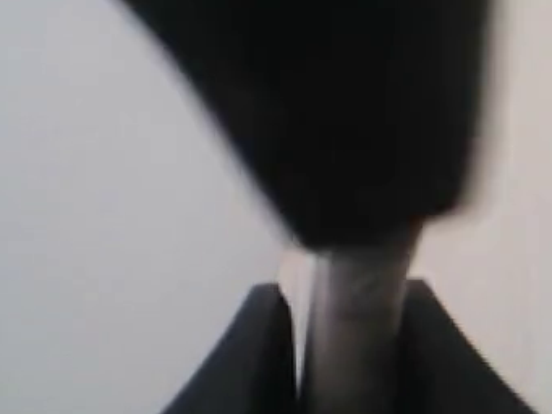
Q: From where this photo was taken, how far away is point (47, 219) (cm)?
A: 42.4 centimeters
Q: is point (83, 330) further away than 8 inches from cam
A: Yes
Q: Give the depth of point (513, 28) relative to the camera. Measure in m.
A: 0.462 meters
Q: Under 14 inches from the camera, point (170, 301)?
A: No
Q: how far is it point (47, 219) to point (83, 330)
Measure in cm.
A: 6.1 centimeters
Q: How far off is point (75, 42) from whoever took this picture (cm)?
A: 45.2 centimeters
